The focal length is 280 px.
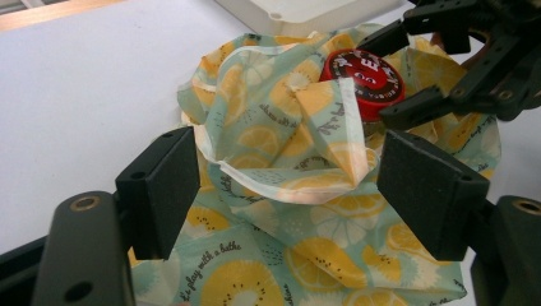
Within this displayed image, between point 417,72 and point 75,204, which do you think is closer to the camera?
point 75,204

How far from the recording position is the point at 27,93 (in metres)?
0.235

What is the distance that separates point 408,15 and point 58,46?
1.072ft

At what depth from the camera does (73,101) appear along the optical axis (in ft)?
0.784

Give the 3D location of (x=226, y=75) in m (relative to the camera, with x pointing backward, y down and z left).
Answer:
(-0.182, -0.051, 0.029)

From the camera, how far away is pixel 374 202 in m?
0.176

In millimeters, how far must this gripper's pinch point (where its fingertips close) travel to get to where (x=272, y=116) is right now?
92

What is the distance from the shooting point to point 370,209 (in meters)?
0.175

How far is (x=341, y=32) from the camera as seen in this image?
240 millimetres

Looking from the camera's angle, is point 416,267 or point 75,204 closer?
point 75,204

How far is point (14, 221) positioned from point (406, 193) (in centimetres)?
23.0

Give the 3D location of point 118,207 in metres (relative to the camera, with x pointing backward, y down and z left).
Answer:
(-0.071, 0.014, 0.039)

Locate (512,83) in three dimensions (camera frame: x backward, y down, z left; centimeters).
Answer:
(-16.3, -4.1, -14.3)

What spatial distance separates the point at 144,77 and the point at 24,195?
0.459 feet

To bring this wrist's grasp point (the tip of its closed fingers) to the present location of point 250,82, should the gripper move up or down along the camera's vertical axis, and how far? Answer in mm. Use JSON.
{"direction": "up", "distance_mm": 48}

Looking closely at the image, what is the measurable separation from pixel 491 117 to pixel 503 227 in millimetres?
191

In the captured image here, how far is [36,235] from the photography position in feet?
0.577

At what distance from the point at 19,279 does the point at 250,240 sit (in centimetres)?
12.8

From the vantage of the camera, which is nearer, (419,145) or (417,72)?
(419,145)

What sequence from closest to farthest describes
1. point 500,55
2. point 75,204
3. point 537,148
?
point 75,204, point 500,55, point 537,148

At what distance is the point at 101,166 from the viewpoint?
210mm

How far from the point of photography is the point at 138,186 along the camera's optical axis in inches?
2.76

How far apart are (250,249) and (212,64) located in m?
0.170

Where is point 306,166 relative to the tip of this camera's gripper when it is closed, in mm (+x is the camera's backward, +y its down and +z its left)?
(-85, 14, -20)

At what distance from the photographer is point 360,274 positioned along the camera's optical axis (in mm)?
160

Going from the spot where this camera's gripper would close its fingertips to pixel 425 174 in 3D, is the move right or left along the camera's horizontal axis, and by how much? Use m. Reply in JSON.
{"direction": "right", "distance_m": 0.042}

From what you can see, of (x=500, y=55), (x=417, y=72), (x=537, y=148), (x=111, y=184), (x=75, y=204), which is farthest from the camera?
(x=537, y=148)
